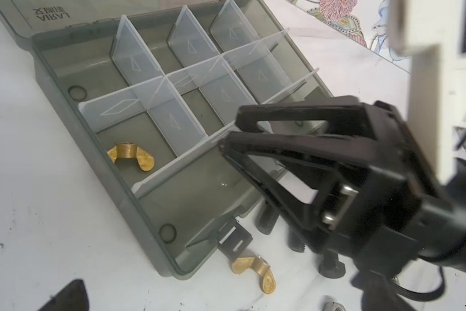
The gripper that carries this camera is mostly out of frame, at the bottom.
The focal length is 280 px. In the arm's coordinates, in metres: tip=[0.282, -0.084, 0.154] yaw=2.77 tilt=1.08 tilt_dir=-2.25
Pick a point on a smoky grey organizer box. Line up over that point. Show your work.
Smoky grey organizer box: pixel (74, 75)
Where the gripper would land: (125, 308)
Gap right in the image ≈ -0.075 m
Gap up in the image ≈ 0.171 m
Image right, in the arm's axes = (cos(yaw), sin(yaw)) = (cos(2.77), sin(2.77)) = (-0.932, 0.363)
Image up, in the arm's axes = (-sin(yaw), cos(yaw)) = (-0.363, -0.932)
Move = gap right · image right + gap up · image up = -0.075 · (-0.932, 0.363) + 0.171 · (-0.363, -0.932) = (0.008, -0.187) m
New position = tip + move = (0.282, -0.084) + (0.008, -0.187) = (0.290, -0.271) m
Length of the move = √(0.008² + (-0.187)²) = 0.187 m
Lined up already (within 0.02 m)? 0.187 ≥ 0.02, so no
